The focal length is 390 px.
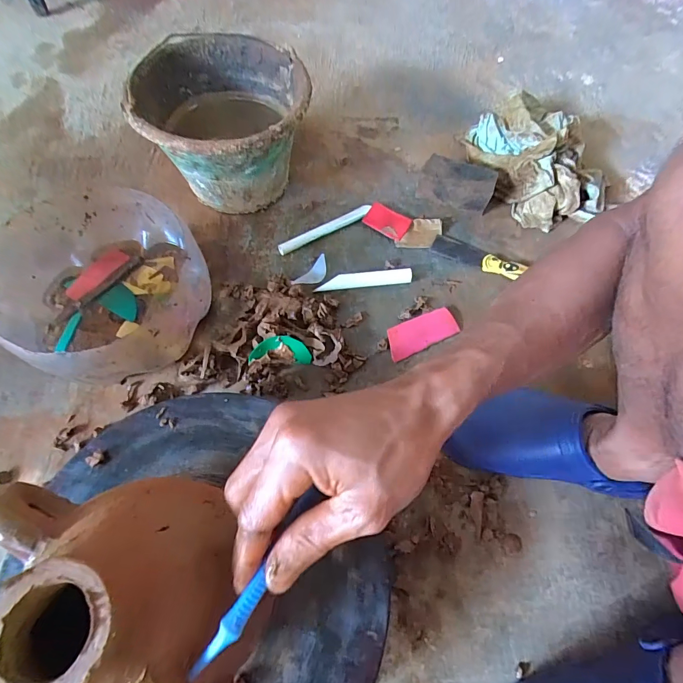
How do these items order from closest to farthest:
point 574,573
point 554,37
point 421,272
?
point 574,573 → point 421,272 → point 554,37

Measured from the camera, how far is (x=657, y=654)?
353 millimetres

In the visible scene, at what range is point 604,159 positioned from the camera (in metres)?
0.689

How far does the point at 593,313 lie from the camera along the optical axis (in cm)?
27.9

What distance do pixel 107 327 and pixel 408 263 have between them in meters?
0.448

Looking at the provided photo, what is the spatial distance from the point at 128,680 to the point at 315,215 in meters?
0.601

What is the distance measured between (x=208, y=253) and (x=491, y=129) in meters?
0.514

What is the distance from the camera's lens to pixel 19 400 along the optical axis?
0.509 meters

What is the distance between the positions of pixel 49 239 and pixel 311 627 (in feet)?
1.888

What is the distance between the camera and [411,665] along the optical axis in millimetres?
394

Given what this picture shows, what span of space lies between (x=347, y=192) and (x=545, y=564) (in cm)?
60.3

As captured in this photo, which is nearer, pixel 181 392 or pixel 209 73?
pixel 181 392

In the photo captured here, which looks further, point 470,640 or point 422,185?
point 422,185

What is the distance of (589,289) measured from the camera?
274mm

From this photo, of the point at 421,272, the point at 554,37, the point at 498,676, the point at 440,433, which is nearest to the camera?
the point at 440,433

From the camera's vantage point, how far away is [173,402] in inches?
16.47

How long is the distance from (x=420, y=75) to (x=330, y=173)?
433 mm

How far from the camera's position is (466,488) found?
46.9 cm

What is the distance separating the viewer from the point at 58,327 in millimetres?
528

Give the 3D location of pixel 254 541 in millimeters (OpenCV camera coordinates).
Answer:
(-45, 104, 202)

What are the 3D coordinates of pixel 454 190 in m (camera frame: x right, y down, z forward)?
(0.182, -0.245, 0.629)

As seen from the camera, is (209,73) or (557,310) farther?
(209,73)

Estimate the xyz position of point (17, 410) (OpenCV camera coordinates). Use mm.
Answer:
(-421, 89, 504)
